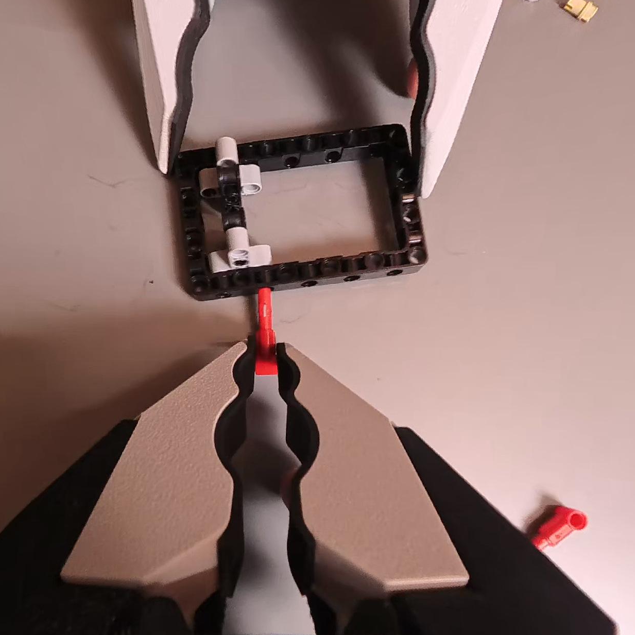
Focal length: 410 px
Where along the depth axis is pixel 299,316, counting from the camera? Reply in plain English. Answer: Depth: 16.3 centimeters.
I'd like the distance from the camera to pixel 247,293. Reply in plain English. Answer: That's 15.7 centimeters.
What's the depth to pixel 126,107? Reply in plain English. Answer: It's about 17.3 centimeters away.
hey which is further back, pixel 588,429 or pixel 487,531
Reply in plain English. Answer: That's pixel 588,429.
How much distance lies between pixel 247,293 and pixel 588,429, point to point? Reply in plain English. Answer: 14.2 centimeters
